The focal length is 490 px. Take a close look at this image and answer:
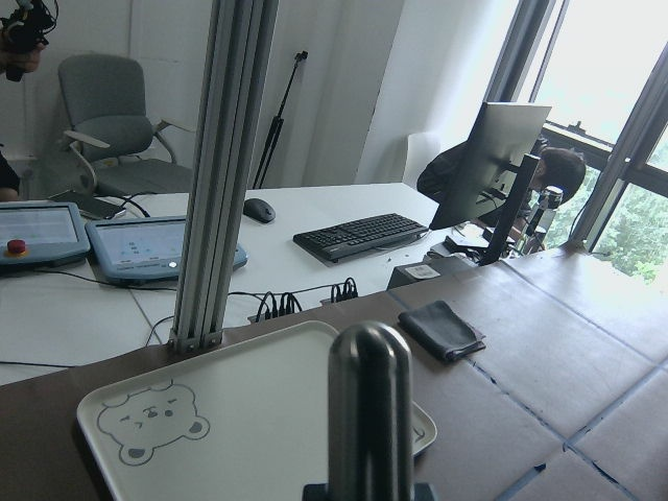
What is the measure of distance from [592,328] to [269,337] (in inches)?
27.91

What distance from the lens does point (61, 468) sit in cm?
47.9

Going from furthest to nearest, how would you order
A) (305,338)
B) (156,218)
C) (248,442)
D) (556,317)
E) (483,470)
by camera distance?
(156,218) → (556,317) → (305,338) → (483,470) → (248,442)

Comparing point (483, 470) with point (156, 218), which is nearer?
point (483, 470)

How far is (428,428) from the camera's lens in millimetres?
647

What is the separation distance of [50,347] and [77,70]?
5.591ft

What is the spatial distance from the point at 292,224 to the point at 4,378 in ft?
2.648

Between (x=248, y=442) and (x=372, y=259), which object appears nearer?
(x=248, y=442)

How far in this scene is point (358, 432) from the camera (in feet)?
0.378

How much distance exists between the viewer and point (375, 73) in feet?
7.802

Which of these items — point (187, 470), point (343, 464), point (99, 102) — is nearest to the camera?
point (343, 464)

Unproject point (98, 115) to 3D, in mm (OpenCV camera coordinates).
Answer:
(-1043, -611, 2144)

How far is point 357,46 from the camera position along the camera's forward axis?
7.923ft

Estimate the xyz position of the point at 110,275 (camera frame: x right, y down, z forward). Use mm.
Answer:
(-422, 41, 914)

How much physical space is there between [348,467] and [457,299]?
3.001 feet

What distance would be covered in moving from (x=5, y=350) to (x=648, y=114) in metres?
1.524

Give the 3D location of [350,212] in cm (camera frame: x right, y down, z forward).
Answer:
(5.0, -13.0, 153.9)

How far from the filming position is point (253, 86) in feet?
1.758

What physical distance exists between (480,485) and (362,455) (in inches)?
21.86

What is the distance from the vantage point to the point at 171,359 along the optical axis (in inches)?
25.37

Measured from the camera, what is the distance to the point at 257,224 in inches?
51.17

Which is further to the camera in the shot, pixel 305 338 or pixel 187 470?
pixel 305 338

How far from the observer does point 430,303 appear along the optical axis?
2.995ft
